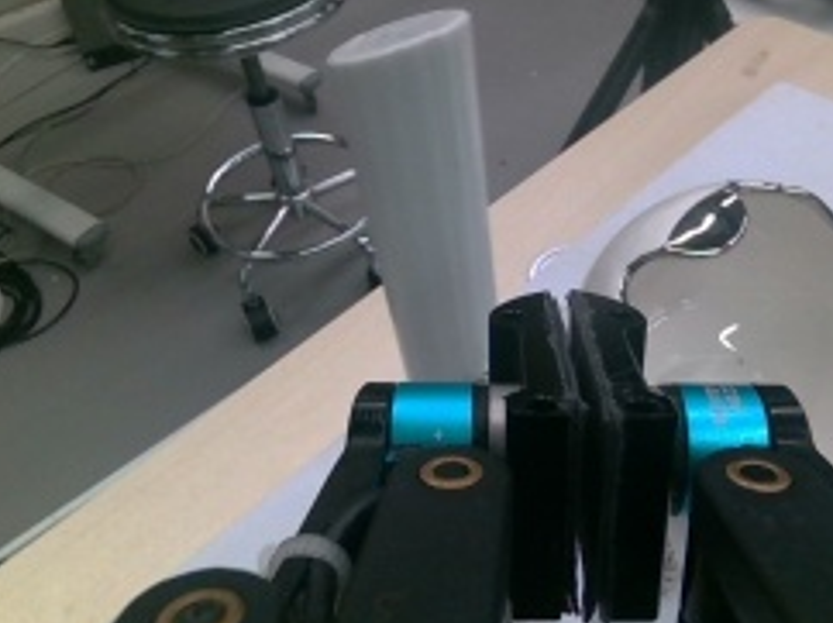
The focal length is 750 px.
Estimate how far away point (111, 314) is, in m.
1.286
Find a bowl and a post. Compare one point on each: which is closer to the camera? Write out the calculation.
Bowl: pixel (779, 328), depth ≈ 33.1 cm
Post: pixel (421, 197), depth ≈ 11.4 cm
Compare the depths: 11.4 < 33.1
Answer: post
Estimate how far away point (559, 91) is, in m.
1.610
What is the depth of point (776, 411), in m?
0.086
